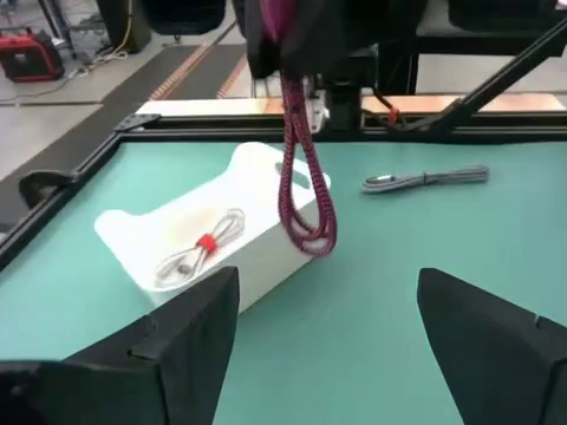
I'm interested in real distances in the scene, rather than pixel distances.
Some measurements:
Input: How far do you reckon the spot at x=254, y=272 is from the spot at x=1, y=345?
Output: Roughly 0.259 meters.
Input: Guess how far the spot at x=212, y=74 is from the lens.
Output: Roughly 3.218 meters from the viewpoint.
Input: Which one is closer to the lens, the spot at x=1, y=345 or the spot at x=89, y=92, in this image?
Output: Should be the spot at x=1, y=345.
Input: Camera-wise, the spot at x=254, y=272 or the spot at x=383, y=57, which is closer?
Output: The spot at x=254, y=272.
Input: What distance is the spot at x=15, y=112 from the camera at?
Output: The depth is 3.034 meters.
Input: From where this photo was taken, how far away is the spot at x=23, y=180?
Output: 0.529 meters or so.
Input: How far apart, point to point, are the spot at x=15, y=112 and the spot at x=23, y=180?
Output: About 3.131 meters apart.
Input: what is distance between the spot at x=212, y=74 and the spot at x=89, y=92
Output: ~1.015 meters
